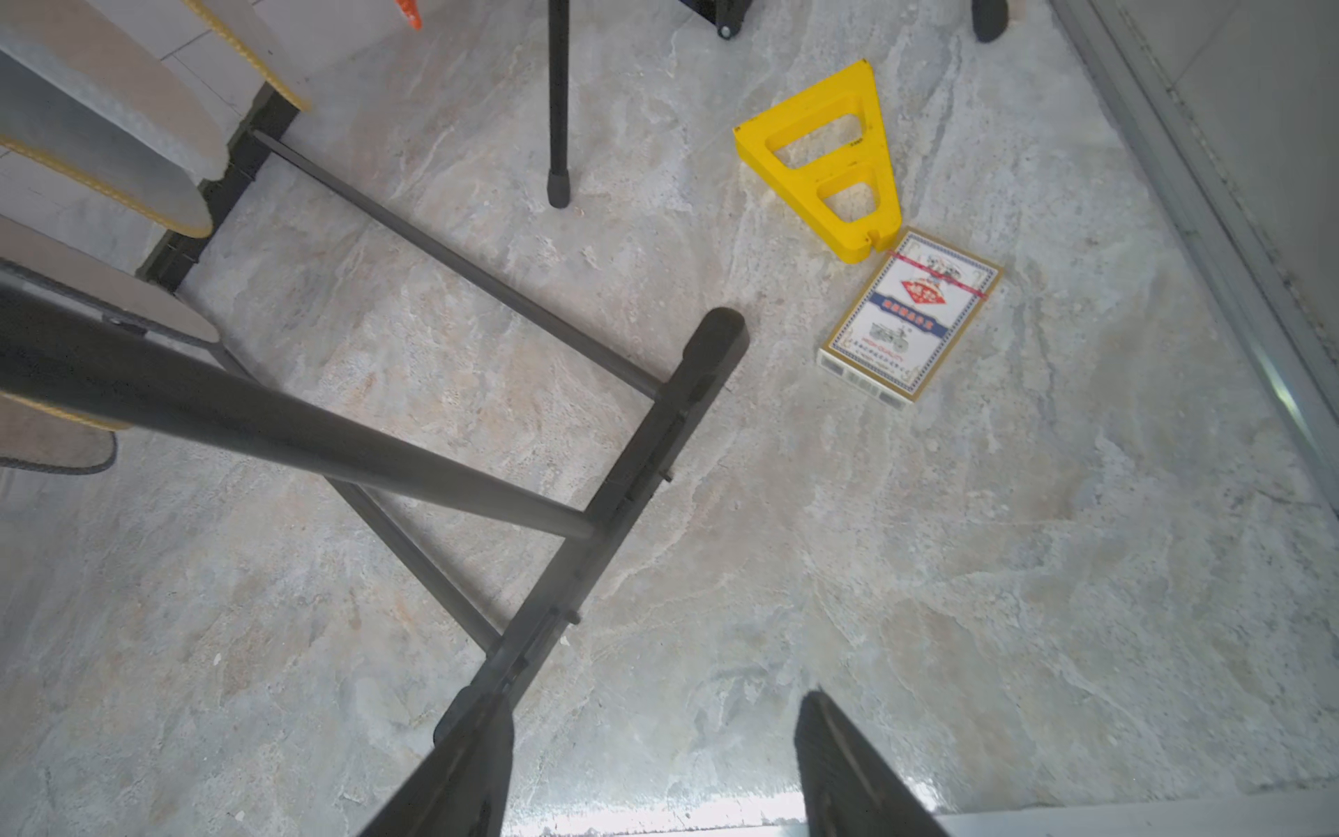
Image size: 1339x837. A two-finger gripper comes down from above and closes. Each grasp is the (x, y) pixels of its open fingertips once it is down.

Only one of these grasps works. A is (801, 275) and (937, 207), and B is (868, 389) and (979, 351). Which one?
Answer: A

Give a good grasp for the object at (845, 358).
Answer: [[812, 259], [915, 210]]

